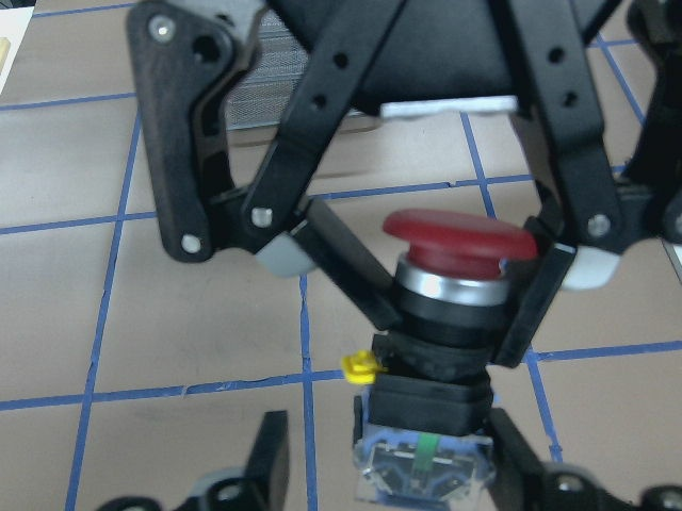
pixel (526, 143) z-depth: 117 mm
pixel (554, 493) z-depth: 106 mm
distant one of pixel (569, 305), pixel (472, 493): Pixel (569, 305)
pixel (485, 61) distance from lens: 104 mm
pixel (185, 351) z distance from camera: 551 mm
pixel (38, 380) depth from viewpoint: 544 mm
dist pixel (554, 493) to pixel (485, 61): 94 mm
